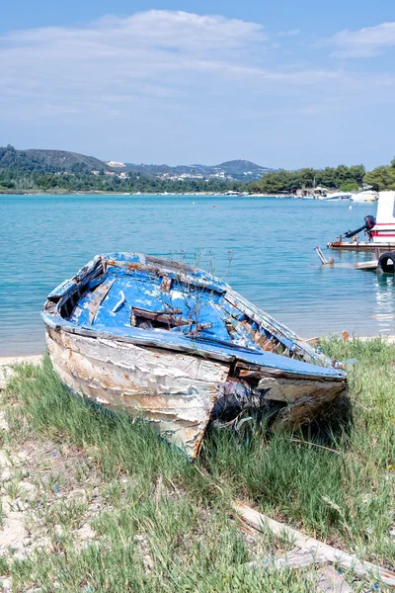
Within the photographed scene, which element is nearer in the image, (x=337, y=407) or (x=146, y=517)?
(x=146, y=517)

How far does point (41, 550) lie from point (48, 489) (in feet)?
2.92

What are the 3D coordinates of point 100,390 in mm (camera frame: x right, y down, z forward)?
(-768, 745, 5246)

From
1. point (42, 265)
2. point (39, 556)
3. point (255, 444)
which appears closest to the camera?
point (39, 556)

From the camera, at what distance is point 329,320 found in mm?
14719

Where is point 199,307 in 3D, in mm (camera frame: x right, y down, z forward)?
(28, 127, 7445)

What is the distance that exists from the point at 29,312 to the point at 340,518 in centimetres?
1282

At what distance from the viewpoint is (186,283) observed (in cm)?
814

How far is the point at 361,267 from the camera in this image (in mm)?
25344

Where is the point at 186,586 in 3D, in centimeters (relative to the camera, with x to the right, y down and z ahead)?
(-6, 143, 327)

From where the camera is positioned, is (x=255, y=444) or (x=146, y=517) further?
(x=255, y=444)

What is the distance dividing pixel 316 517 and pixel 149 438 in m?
1.39

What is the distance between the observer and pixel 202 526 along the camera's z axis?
3980 millimetres

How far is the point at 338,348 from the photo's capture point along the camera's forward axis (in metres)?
8.69

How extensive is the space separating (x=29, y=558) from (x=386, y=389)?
3545 millimetres

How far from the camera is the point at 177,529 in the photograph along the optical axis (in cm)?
388

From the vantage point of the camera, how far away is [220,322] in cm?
745

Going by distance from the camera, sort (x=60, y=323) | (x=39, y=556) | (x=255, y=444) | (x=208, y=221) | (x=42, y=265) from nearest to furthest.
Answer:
1. (x=39, y=556)
2. (x=255, y=444)
3. (x=60, y=323)
4. (x=42, y=265)
5. (x=208, y=221)

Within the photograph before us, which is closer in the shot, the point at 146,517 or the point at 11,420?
the point at 146,517

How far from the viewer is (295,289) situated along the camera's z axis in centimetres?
2030

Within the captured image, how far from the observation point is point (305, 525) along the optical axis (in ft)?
12.9

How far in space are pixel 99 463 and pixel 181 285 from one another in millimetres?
3591

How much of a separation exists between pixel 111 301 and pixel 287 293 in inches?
482
